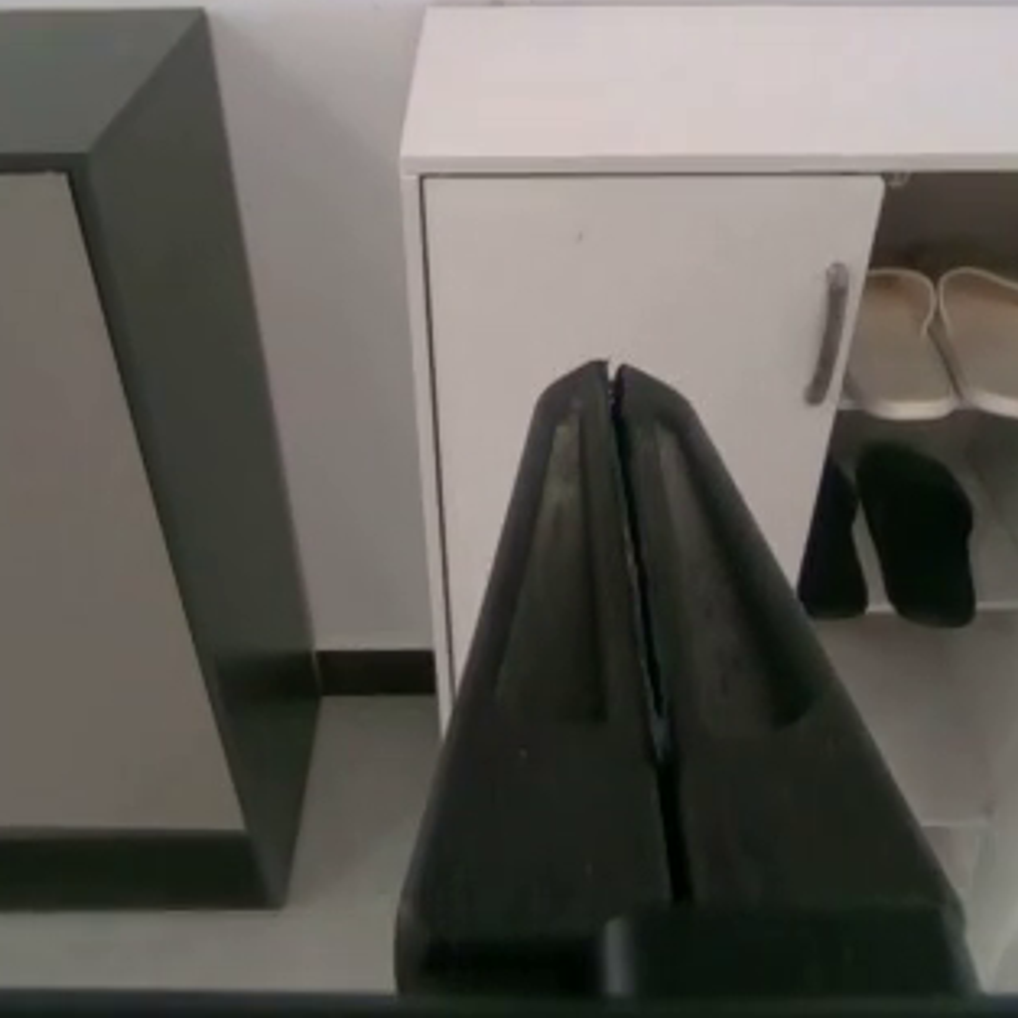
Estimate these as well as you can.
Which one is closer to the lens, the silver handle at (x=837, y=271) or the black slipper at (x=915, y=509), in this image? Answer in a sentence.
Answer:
Between the silver handle at (x=837, y=271) and the black slipper at (x=915, y=509), the one that comes first in depth is the silver handle.
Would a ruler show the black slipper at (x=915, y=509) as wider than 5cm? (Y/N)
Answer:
Y
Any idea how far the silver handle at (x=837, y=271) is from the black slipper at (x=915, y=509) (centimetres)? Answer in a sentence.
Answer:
Going straight from the silver handle at (x=837, y=271) to the black slipper at (x=915, y=509) covers 40.5cm.
